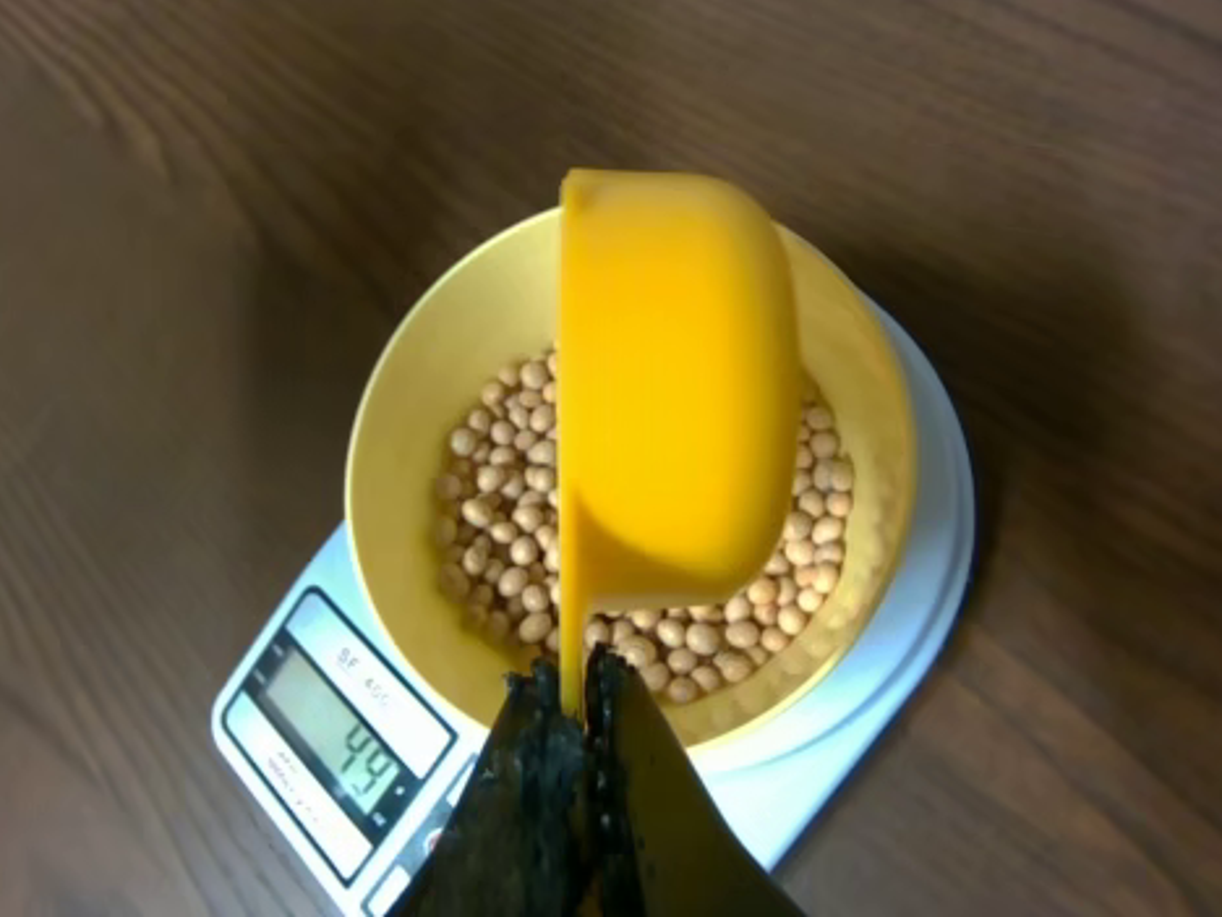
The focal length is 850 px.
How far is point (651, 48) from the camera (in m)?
0.305
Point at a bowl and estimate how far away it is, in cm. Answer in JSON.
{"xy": [476, 325], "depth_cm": 20.8}
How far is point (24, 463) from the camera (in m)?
0.350
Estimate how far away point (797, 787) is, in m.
0.199
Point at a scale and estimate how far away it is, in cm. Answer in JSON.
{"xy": [348, 748], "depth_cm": 24.6}
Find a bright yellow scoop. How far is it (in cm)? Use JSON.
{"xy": [674, 320], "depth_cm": 10.1}
